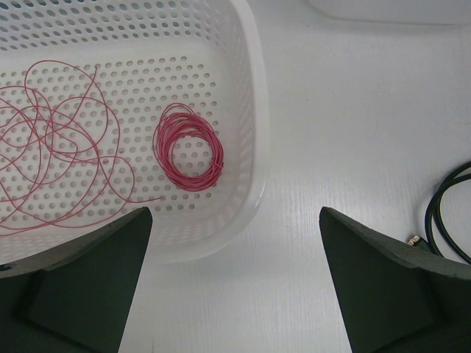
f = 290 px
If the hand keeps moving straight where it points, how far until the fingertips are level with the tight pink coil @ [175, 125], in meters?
Around 0.153 meters.
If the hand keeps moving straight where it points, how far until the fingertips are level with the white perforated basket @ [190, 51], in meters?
Around 0.223 meters.
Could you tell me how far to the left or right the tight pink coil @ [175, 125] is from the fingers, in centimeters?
6.3 centimeters left.
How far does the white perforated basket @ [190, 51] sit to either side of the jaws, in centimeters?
5.0 centimeters left.
